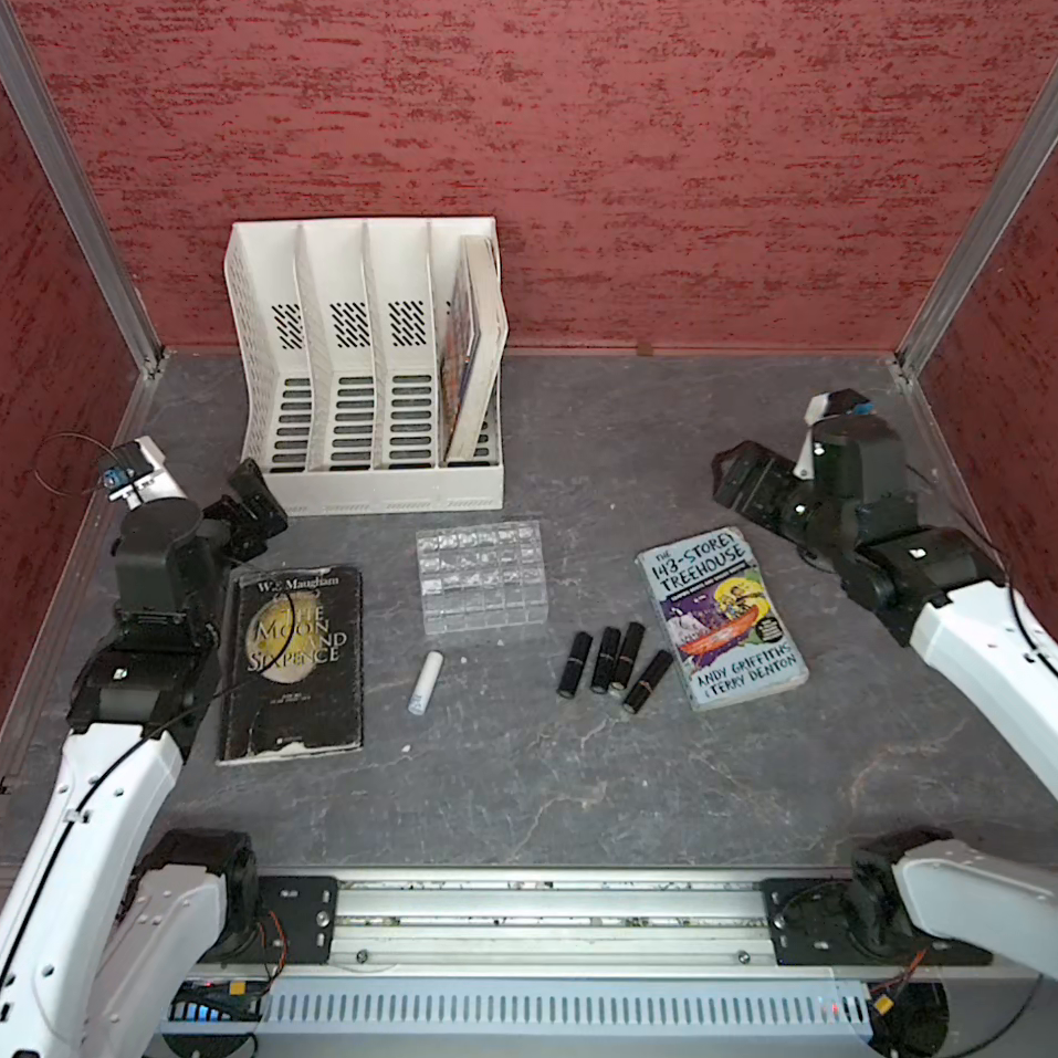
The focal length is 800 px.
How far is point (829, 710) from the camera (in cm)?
89.1
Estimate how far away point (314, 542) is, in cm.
102.3
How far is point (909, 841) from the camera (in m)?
0.677
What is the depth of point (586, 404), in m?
1.179
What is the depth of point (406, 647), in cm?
93.5
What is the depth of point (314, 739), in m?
0.845
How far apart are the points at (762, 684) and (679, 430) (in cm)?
38.7
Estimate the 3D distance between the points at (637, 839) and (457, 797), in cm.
18.7
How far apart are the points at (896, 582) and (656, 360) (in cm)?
71.1
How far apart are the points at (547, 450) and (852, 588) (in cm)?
56.1
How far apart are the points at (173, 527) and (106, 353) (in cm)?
70.1
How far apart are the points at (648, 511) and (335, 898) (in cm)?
57.4
